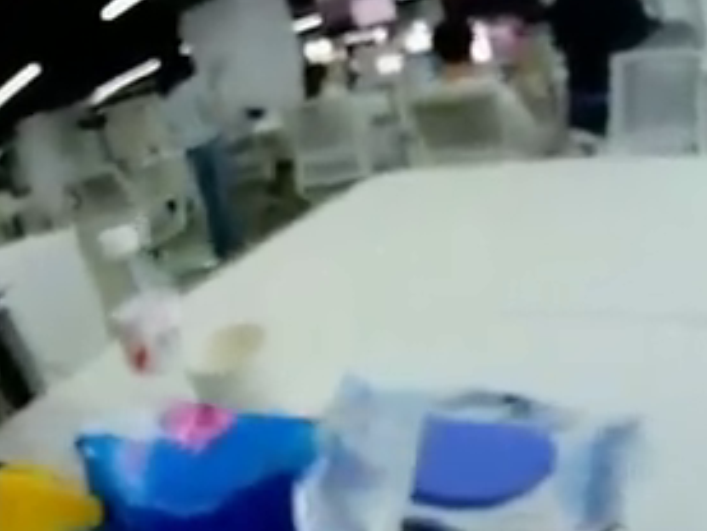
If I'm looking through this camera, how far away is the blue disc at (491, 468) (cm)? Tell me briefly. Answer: 29 cm, roughly.
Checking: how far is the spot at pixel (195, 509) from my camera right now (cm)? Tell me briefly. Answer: The spot at pixel (195, 509) sits about 16 cm away.
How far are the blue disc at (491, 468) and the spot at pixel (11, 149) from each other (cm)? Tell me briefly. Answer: ~569 cm
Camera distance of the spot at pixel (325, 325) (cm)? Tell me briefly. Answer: 56 cm from the camera.
